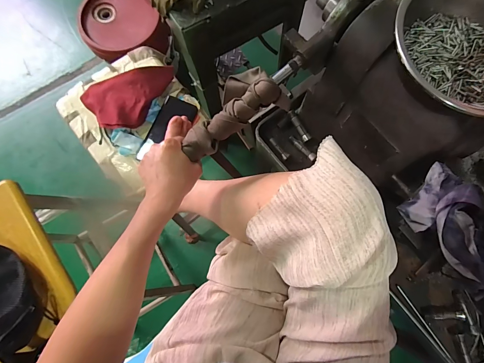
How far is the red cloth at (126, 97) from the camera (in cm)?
62.2
